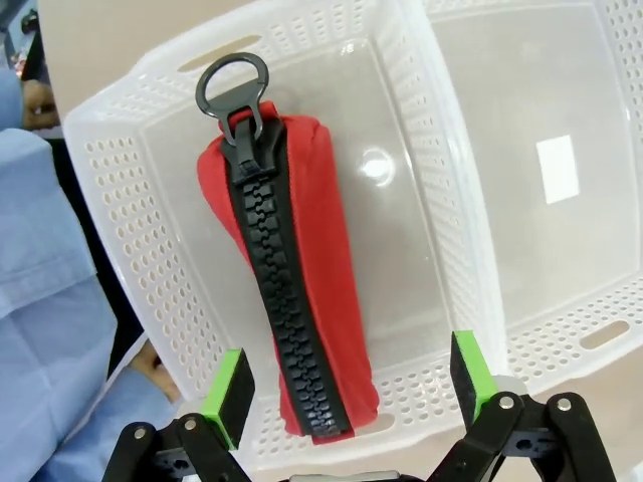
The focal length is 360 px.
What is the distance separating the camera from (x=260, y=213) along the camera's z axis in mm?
164

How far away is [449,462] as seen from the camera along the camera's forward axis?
0.227 ft

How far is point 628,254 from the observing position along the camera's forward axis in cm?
26.2

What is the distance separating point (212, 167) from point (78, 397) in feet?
1.00

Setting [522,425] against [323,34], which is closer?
[522,425]

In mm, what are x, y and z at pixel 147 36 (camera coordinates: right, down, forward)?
(-136, -162, 225)

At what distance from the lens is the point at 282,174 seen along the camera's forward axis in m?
0.16

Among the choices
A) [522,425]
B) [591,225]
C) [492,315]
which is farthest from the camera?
[591,225]

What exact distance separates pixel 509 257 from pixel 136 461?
0.28 metres

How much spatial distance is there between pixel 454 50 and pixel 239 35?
0.496 ft

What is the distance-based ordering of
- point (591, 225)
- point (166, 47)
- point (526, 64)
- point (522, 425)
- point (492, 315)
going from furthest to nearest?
point (591, 225) > point (526, 64) > point (492, 315) > point (166, 47) > point (522, 425)

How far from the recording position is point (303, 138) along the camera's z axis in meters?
0.17

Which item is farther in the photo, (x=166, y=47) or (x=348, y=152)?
(x=348, y=152)

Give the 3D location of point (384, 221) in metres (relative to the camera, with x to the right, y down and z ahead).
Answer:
(0.044, -0.019, 0.264)

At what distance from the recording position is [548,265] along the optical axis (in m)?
0.27

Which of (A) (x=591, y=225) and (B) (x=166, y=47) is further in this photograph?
(A) (x=591, y=225)

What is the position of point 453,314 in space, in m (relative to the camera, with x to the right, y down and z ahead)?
(0.104, 0.055, 0.279)

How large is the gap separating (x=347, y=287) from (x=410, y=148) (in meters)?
0.11

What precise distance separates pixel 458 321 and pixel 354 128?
16.9 cm

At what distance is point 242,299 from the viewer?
280mm

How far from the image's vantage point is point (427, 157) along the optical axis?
8.58 inches

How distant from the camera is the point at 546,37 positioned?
8.46 inches

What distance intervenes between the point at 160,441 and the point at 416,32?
204 millimetres
